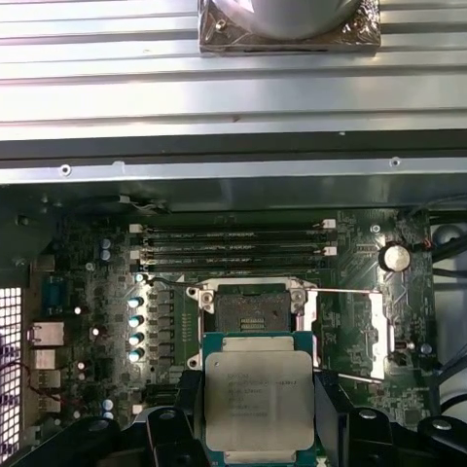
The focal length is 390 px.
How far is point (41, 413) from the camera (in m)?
0.286
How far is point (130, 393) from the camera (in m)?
0.297
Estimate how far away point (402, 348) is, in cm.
28.6
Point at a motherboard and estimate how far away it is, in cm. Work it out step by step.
Location: (137, 287)
Edges: (39, 316), (434, 318)
Size in pixels = √((434 − 39)² + (318 − 316)²) = 395 px
Actual size ≈ 30.5 cm
Distance = focal length × actual size / size in pixels = 390 × 30.5 / 395 = 30.1 cm
